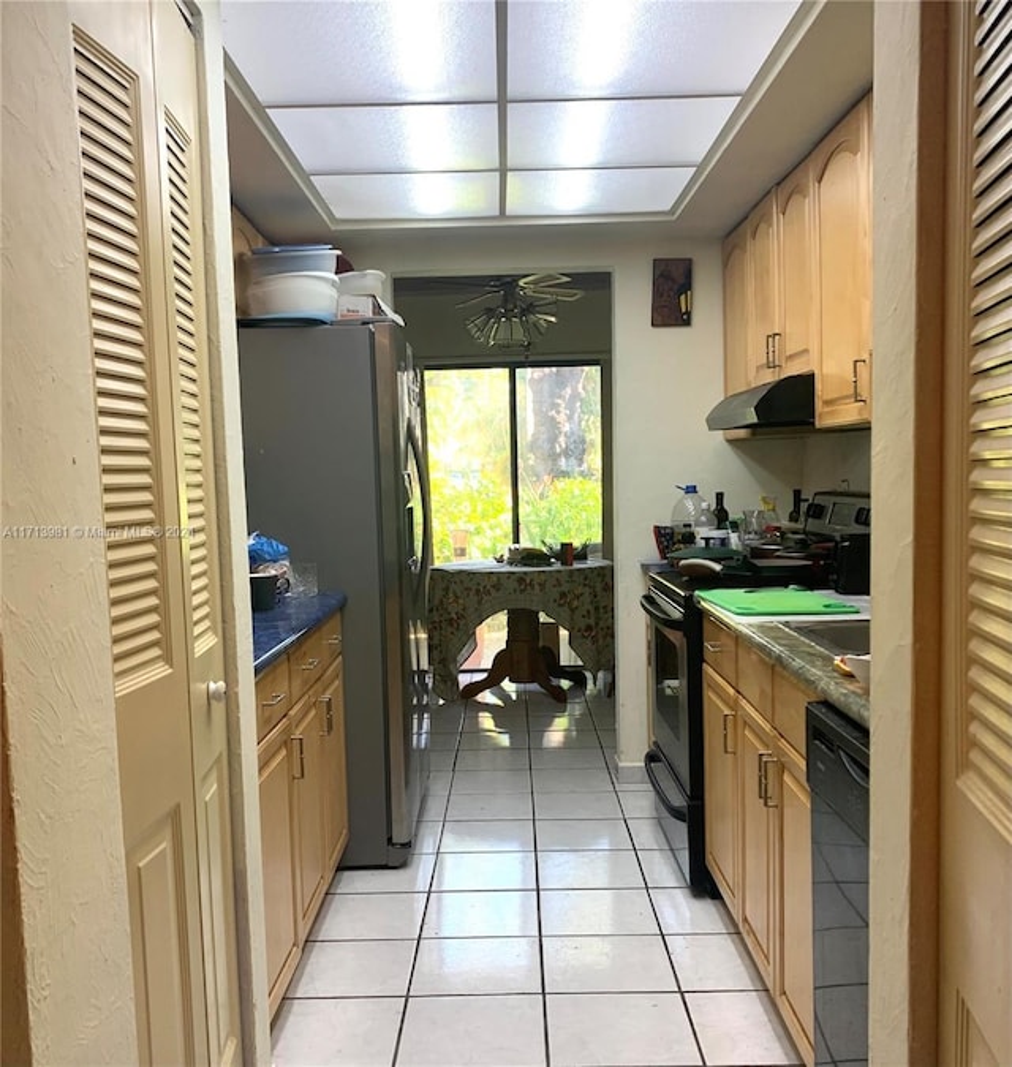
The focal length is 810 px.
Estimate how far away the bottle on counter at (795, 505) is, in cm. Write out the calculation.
Opposite edges: (799, 488), (793, 523)
True size: about 14.4 cm
Size in the image = sqrt((799 - 793)^2 + (523 - 488)^2) = 36 px
Depth = focal length * true size / size in the image = 810 * 14.4 / 36 = 324.0 cm
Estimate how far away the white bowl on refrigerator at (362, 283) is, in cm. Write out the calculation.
Opposite edges: (338, 278), (386, 282)
True size: about 16.7 cm
Size in the image = sqrt((386 - 338)^2 + (282 - 278)^2) = 48 px
Depth = focal length * true size / size in the image = 810 * 16.7 / 48 = 281.8 cm
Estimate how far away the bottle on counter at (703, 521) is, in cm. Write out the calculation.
Opposite edges: (708, 502), (697, 542)
True size: about 17.7 cm
Size in the image = sqrt((708 - 697)^2 + (542 - 502)^2) = 41 px
Depth = focal length * true size / size in the image = 810 * 17.7 / 41 = 349.7 cm
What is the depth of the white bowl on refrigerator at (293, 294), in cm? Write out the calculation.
Opposite edges: (248, 295), (338, 297)
True size: about 28.5 cm
Size in the image = sqrt((338 - 248)^2 + (297 - 295)^2) = 90 px
Depth = focal length * true size / size in the image = 810 * 28.5 / 90 = 256.5 cm
